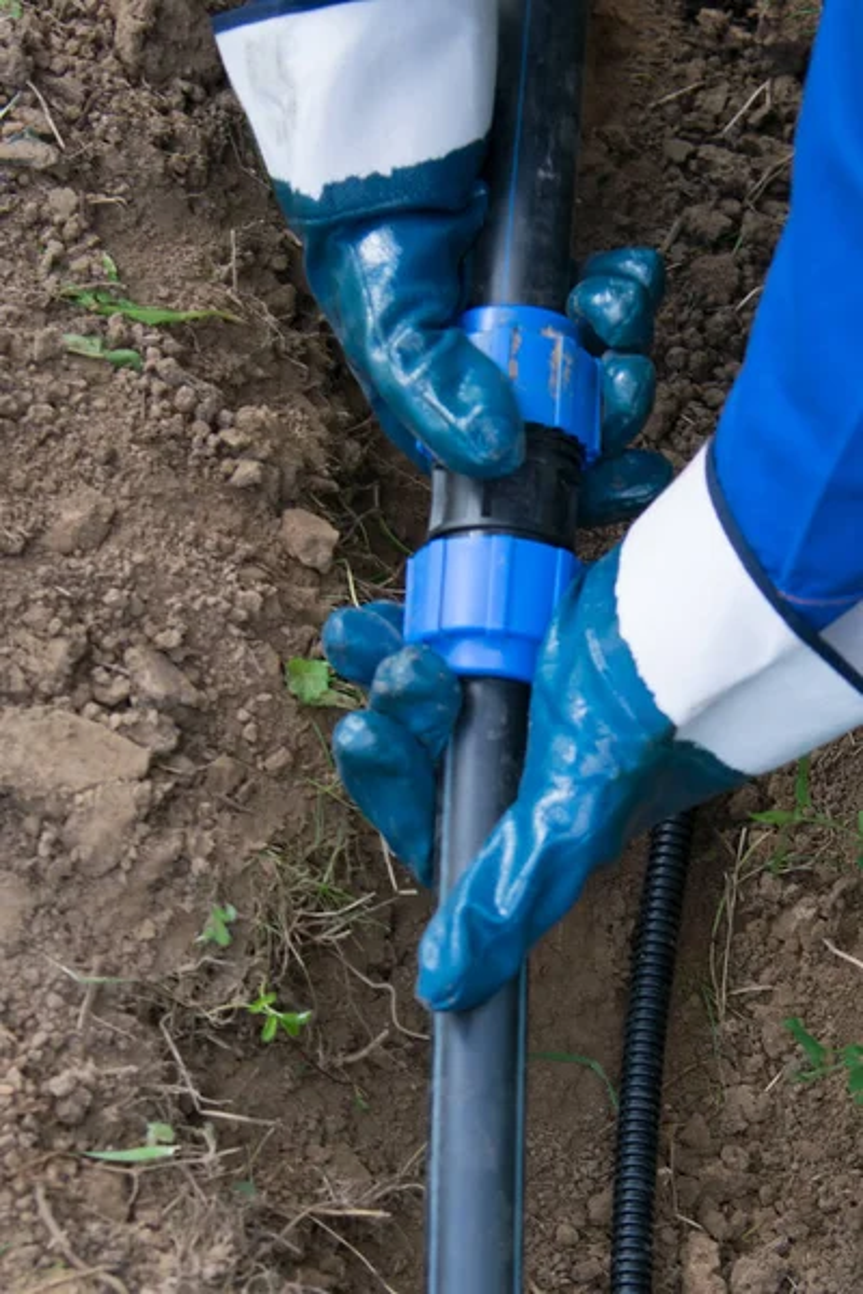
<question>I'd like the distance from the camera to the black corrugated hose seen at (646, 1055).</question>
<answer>~1003 mm</answer>
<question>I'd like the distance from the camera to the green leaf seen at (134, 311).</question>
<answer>~1061 mm</answer>
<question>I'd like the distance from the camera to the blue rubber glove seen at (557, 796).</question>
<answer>~877 mm</answer>
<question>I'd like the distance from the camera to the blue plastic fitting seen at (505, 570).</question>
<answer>~922 mm</answer>
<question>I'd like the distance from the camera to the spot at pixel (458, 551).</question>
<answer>~929 mm</answer>
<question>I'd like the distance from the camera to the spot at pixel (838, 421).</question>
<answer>~785 mm</answer>
